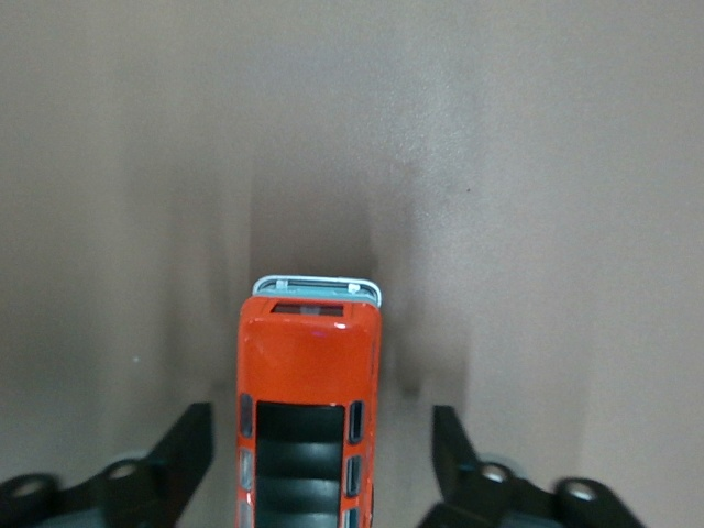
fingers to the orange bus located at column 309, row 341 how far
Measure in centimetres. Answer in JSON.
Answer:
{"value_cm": 5.4}
